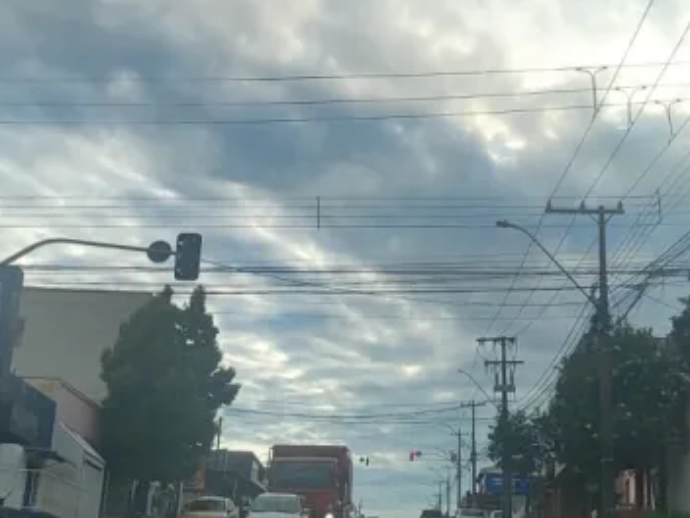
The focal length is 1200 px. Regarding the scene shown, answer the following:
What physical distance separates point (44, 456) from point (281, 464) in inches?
348

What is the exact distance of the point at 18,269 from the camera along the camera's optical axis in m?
34.5

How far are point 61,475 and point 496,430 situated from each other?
32360 mm

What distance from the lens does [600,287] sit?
3306cm

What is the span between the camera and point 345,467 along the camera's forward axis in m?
48.3

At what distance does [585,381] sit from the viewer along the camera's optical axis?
150 ft

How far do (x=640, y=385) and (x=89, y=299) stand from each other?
37683 mm

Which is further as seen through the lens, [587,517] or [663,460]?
[587,517]

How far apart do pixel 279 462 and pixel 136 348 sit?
13830mm

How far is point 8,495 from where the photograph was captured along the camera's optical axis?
141 feet

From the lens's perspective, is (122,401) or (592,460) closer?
(592,460)

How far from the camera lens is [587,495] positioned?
61863 mm

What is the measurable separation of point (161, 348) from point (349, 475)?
37.2 ft

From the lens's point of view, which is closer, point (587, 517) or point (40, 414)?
point (40, 414)

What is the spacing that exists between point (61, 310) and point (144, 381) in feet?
59.1

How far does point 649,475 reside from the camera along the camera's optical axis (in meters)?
53.5

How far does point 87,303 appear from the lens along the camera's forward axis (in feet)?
237

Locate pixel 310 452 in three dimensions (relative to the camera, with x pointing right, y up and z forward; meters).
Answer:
(-1.27, -7.24, 45.52)

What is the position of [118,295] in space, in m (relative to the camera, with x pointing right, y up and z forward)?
(-13.34, -2.12, 71.87)

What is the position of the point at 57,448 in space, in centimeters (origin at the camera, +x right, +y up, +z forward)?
(-1086, -716, 4649)

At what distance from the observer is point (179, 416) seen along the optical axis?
55.7m
